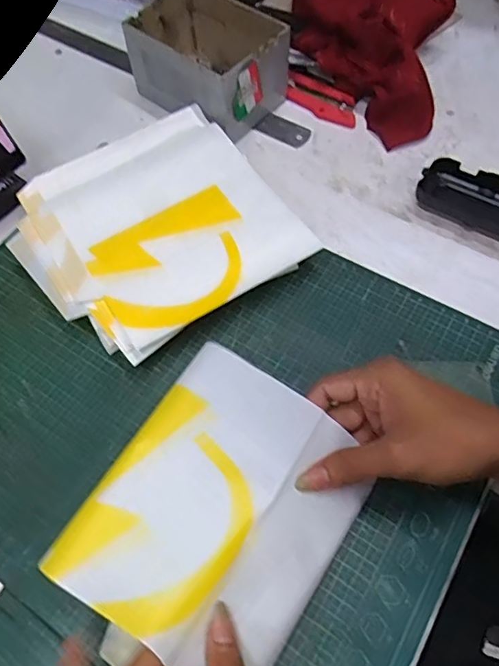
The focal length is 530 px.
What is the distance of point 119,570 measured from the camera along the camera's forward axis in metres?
0.318

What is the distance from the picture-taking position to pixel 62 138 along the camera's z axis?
1.884ft

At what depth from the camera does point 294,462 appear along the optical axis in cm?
35.1

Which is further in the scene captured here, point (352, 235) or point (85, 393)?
point (352, 235)

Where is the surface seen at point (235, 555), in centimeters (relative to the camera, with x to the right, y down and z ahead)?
(-0.8, 13.2, 32.4)

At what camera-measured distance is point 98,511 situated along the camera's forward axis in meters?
0.330

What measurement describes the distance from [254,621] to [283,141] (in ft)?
1.457

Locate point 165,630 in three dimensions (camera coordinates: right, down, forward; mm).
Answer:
(-48, 170, 310)

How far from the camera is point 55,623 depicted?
35.3cm

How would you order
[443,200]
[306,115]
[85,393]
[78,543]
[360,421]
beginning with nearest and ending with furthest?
[78,543] < [360,421] < [85,393] < [443,200] < [306,115]

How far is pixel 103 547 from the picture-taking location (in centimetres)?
32.2

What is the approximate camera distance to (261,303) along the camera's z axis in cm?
46.1

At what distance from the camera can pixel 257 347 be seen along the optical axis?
44.0 centimetres

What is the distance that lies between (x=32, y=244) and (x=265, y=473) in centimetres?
28.3

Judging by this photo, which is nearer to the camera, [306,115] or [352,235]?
[352,235]

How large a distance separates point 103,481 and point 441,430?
0.209 metres

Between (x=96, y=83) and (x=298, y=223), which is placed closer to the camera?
(x=298, y=223)

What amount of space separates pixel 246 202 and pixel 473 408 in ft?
0.837

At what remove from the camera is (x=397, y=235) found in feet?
1.617

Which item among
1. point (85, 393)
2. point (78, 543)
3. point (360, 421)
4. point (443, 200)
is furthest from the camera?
point (443, 200)

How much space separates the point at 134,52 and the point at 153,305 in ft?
0.997

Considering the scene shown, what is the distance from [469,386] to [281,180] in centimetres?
26.0

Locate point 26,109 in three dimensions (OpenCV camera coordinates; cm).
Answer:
(-25.3, -25.4, 59.1)
